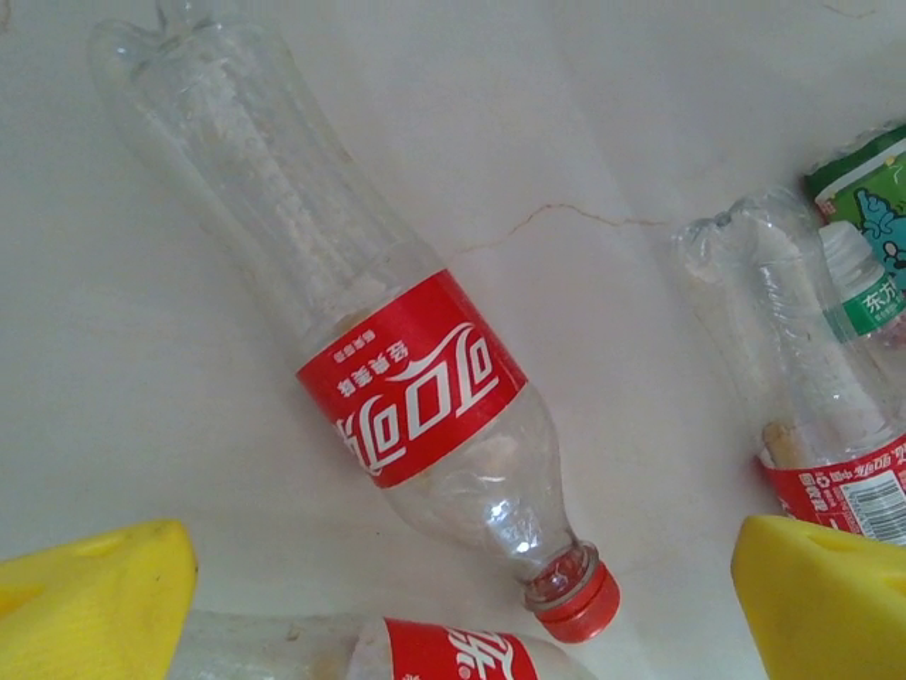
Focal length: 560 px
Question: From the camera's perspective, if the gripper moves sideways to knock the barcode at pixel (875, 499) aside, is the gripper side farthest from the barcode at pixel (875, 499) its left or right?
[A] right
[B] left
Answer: B

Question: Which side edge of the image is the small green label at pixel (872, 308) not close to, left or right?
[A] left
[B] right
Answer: A

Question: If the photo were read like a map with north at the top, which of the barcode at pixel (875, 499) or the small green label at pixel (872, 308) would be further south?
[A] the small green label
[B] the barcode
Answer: B

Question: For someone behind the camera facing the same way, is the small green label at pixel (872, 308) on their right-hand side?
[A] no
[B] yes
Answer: B

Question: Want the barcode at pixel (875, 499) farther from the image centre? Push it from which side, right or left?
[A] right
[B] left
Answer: B

